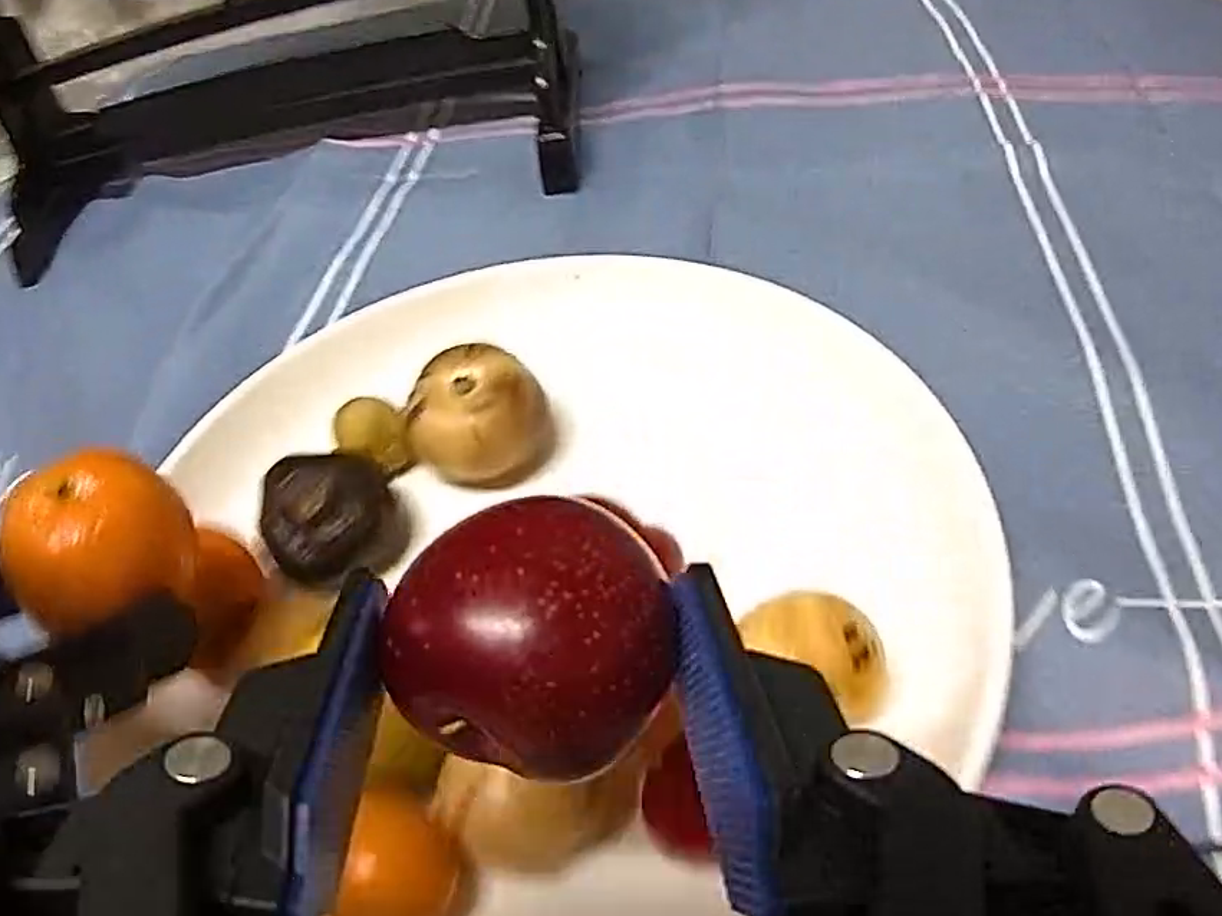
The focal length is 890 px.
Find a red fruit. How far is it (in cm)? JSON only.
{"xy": [527, 638], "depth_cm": 9.9}
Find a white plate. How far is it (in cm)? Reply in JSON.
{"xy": [734, 411], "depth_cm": 27.2}
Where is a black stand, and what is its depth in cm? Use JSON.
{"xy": [455, 75], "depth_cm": 45.8}
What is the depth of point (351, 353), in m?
0.31
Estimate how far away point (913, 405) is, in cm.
23.0
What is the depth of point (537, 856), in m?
0.17
